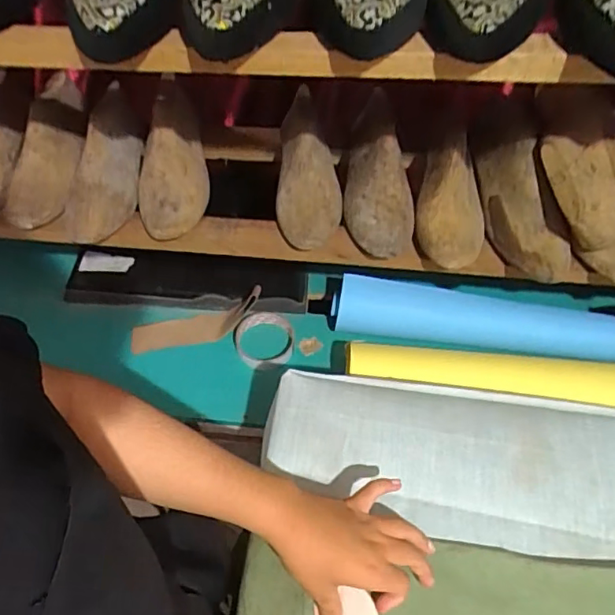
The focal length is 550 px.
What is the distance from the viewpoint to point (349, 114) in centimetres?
73.0

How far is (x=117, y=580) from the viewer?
229mm

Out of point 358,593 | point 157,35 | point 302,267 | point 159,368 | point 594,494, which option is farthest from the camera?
point 302,267

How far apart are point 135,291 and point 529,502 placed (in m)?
0.598

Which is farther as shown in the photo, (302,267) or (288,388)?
(302,267)

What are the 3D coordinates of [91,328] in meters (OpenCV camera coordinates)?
(-0.320, 0.032, 0.790)

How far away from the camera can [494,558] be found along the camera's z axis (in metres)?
0.489

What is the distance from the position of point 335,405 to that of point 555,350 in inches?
14.50

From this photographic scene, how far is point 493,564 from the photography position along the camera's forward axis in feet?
1.593

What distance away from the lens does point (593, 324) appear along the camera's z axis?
756 mm

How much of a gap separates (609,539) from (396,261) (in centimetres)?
33.2

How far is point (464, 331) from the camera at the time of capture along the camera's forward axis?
772 millimetres

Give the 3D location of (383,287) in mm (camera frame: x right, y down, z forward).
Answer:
(105, -26, 782)

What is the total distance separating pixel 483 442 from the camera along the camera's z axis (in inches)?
21.62

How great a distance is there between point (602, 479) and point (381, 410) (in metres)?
0.214

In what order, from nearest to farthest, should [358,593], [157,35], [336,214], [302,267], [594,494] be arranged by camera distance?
[157,35]
[358,593]
[594,494]
[336,214]
[302,267]

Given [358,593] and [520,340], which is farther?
[520,340]

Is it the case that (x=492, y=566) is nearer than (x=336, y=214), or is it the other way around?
(x=492, y=566)

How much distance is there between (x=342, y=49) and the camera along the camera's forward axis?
1.334 feet

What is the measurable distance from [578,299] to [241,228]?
1.739 feet

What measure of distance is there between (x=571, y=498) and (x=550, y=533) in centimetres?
4.2

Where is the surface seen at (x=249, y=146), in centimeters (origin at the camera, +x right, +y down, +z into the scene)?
(-7.9, -21.2, 73.6)

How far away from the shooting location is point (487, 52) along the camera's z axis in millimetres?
397
